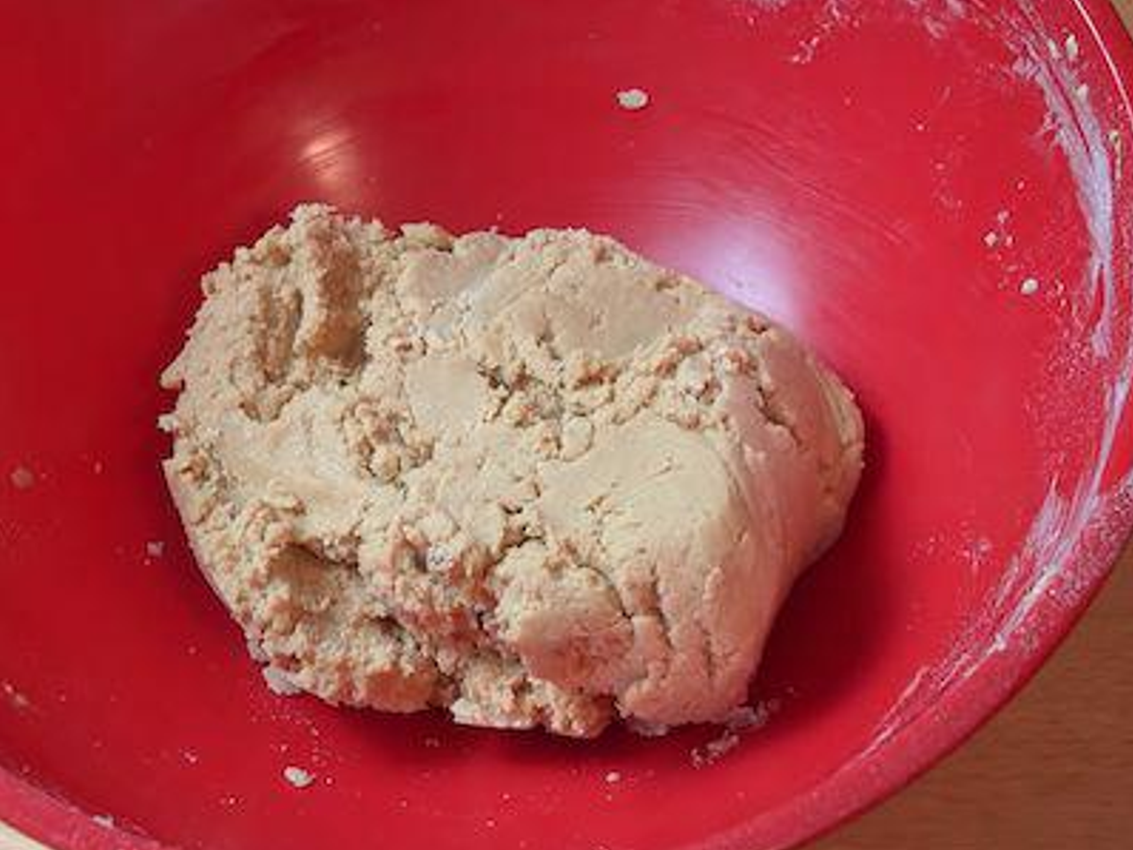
How much distance separates the camera from the raw cookie dough at (497, 475)?
The camera is 56.2 cm from the raw cookie dough at (497, 475).
How wide is the raw cookie dough at (497, 475) from the gripper's point of view?
Just about 14.0 cm.
